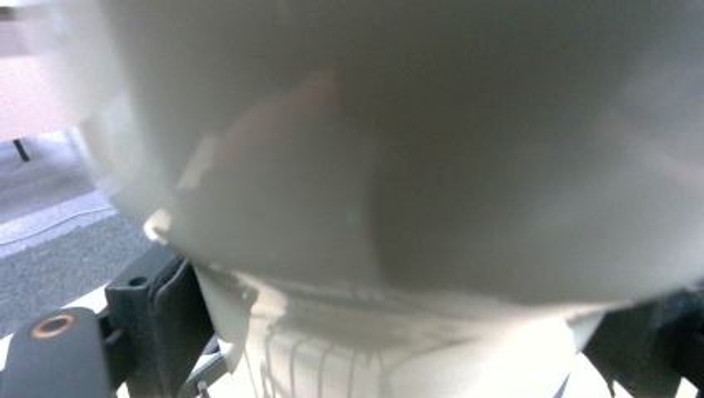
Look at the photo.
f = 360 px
Q1. how far point (679, 354) from point (55, 179)
[centimeters] Tell me briefly.
A1. About 197 cm apart.

Q2. From where this photo was taken, how far away is point (48, 232)? [centimeters] Tell me briefly.
A2. Roughly 126 cm from the viewpoint.

Q3. What depth does the camera see point (679, 354) at? [centimeters] Tell me briefly.
A3. Roughly 7 cm from the viewpoint.

